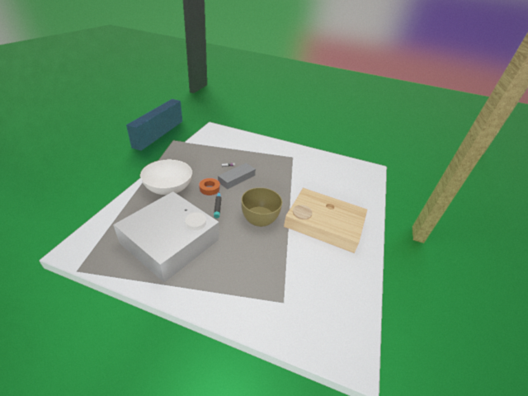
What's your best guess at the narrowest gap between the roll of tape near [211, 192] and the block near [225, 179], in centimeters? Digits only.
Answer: 1.0
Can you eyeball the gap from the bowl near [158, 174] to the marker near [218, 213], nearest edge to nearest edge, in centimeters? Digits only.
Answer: 8.5
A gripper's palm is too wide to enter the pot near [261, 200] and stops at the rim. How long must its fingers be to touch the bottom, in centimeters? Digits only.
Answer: 5.6
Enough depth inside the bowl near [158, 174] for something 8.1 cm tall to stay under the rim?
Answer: No.
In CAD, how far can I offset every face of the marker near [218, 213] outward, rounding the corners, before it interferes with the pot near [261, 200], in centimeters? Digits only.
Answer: 5.9
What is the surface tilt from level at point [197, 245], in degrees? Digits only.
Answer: 90
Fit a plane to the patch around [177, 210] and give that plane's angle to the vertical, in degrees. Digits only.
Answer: 90
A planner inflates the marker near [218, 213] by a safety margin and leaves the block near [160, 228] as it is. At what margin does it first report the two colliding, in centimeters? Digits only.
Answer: 4.4
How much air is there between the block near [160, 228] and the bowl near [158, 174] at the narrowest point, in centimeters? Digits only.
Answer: 3.1
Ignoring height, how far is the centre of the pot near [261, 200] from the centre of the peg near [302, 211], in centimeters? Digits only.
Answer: 10.9
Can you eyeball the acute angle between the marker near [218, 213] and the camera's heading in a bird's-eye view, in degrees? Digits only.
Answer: 7
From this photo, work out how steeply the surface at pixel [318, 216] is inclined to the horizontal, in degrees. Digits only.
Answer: 0
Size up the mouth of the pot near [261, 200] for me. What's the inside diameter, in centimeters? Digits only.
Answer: 10.2
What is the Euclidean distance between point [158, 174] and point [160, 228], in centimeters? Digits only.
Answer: 27.7
